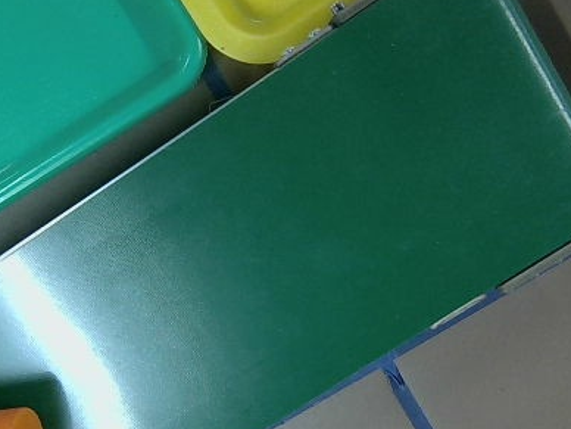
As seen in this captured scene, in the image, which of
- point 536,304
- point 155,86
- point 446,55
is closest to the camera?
point 446,55

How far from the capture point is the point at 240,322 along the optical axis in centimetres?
34.5

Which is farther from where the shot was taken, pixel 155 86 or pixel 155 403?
pixel 155 86

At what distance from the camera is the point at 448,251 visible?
13.50 inches

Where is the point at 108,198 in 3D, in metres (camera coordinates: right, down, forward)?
(-0.087, -0.008, 0.335)

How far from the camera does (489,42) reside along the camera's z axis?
330 millimetres

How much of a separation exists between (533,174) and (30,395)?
0.278 m

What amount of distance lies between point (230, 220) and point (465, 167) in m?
0.118

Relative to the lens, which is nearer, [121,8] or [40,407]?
[40,407]

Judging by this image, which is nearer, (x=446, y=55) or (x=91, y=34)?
(x=446, y=55)

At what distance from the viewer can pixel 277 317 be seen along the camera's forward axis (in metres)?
0.345

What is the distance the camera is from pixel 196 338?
34.6 cm

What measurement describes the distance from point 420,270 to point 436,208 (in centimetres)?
3.2

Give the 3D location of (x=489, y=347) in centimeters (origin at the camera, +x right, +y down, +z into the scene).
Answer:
(12.7, 8.3, 42.5)

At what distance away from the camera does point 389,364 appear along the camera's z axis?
42.4 cm

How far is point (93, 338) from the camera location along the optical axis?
1.133 feet

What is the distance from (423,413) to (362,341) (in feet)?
0.371

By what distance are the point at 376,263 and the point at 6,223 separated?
8.65 inches

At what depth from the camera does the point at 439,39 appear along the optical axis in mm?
329

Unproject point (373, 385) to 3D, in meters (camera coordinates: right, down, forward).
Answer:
(0.055, 0.107, 0.426)

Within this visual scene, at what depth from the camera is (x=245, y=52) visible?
14.35 inches

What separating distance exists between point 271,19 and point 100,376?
0.696ft

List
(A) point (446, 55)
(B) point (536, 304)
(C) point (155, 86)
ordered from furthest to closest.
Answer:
(B) point (536, 304)
(C) point (155, 86)
(A) point (446, 55)
